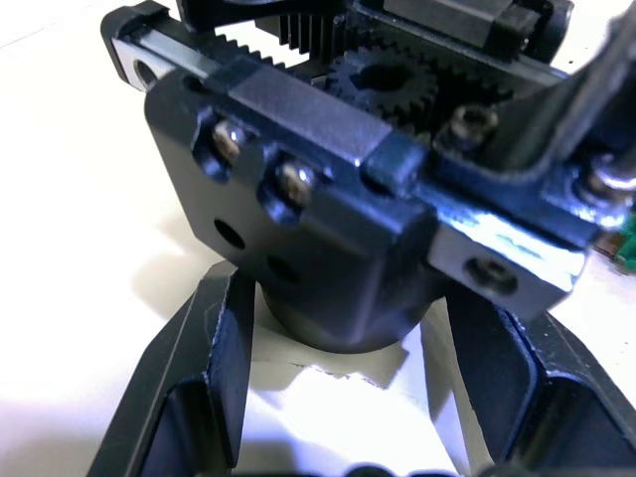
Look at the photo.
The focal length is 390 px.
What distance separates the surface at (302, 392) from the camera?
8.8 cm
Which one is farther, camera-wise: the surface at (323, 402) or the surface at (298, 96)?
the surface at (323, 402)
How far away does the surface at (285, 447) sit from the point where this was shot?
8.1 cm
